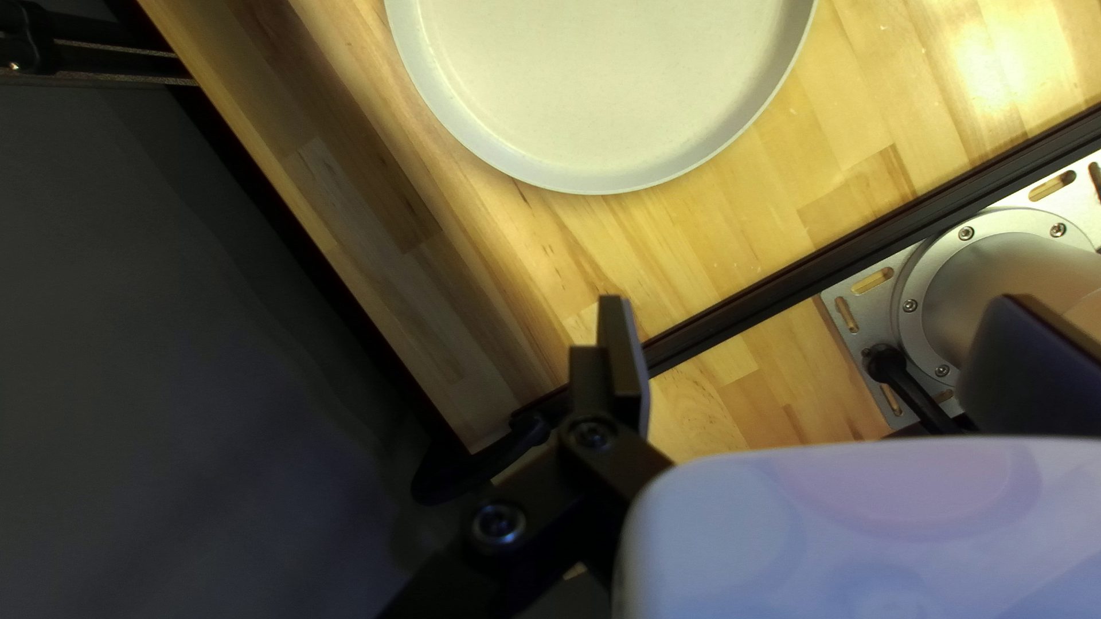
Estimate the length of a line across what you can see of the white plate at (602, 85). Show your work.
Real size ~ 21.3 cm
Opposite edges: (422, 97), (772, 97)
Size in pixels = 772 - 422 = 350 px
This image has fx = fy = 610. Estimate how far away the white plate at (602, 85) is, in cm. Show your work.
Depth = focal length * real size / size in pixels = 610 * 21.3 / 350 = 37.1 cm
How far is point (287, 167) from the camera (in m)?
0.414
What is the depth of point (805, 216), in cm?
40.4
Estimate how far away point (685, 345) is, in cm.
43.3
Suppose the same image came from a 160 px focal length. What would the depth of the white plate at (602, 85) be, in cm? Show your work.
Depth = focal length * real size / size in pixels = 160 * 21.3 / 350 = 9.7 cm
